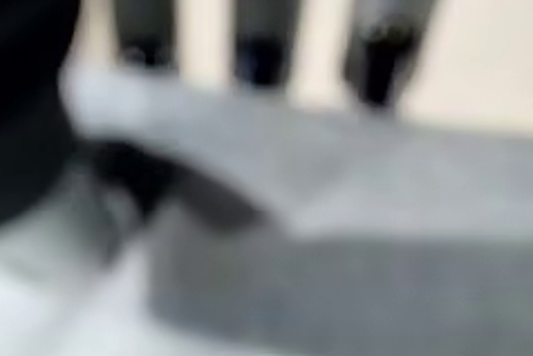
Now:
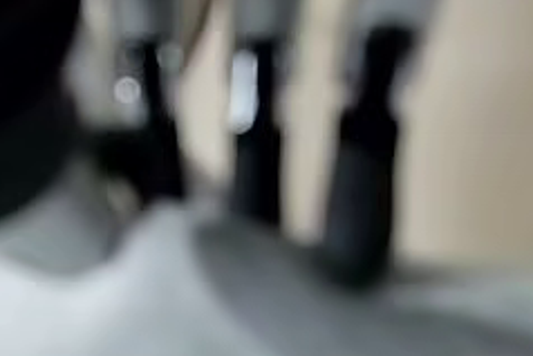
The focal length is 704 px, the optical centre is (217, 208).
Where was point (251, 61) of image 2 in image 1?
on the gripper
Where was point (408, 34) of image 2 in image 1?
on the gripper
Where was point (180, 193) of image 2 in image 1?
on the gripper
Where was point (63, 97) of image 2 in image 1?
on the gripper
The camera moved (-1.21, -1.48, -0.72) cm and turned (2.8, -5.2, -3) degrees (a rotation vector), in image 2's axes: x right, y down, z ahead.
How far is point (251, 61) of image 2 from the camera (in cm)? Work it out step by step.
Match in image 1: it moves with the camera, so can't triangulate
Depth by eye ≈ 12.1 cm
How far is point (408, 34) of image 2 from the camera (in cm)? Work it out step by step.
Match in image 1: it moves with the camera, so can't triangulate
Depth by eye ≈ 10.4 cm
